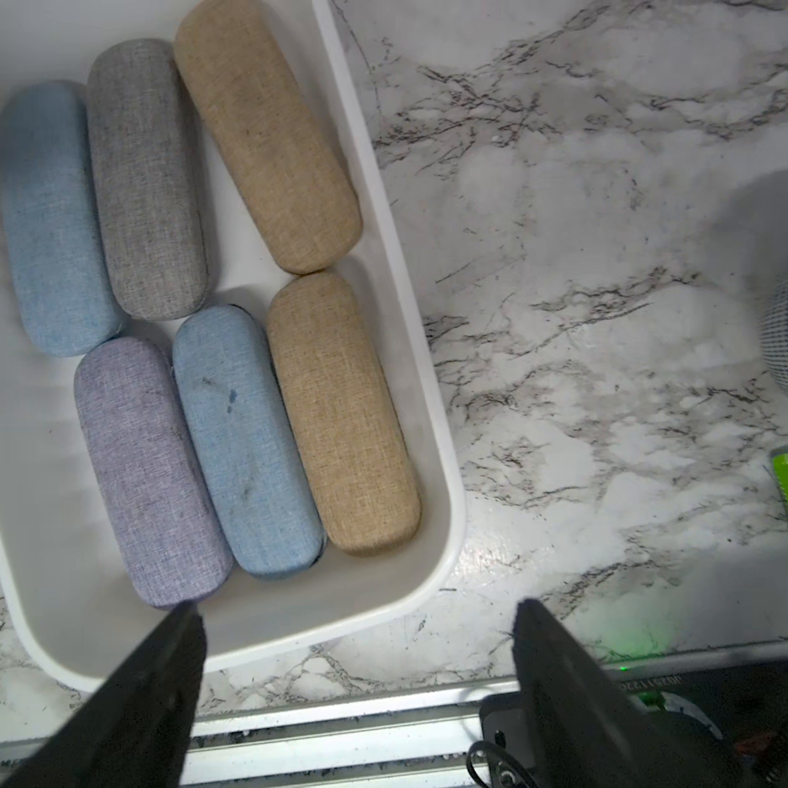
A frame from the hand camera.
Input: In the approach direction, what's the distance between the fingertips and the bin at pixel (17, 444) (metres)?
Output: Approx. 0.153 metres.
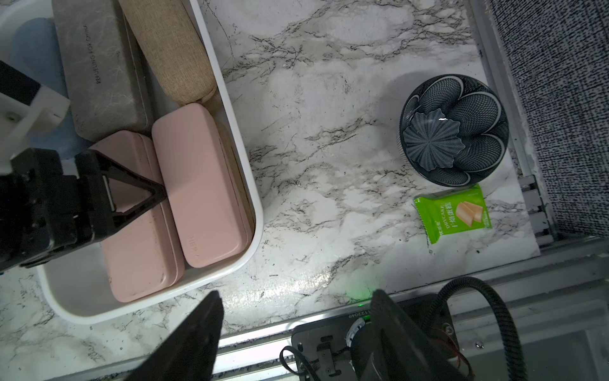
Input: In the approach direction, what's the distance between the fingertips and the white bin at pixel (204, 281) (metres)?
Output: Approx. 0.096 metres.
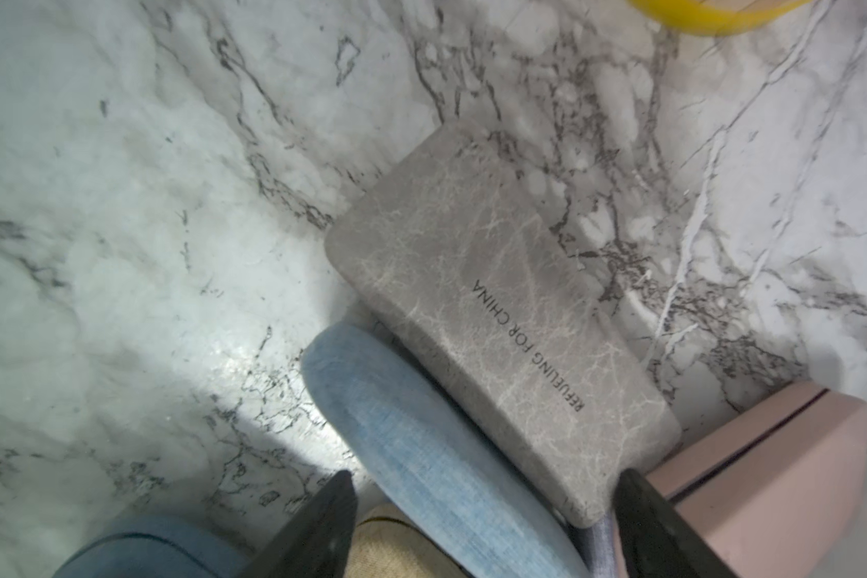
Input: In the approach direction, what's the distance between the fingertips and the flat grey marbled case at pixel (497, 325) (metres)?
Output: Approx. 0.045 metres.
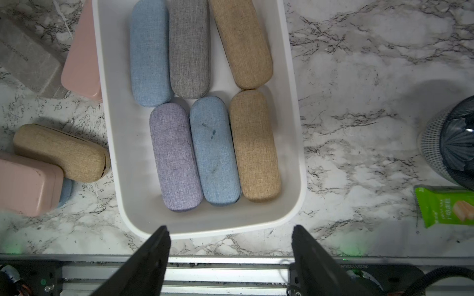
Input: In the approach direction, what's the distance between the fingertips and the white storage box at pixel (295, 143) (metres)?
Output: Approx. 0.128 metres.
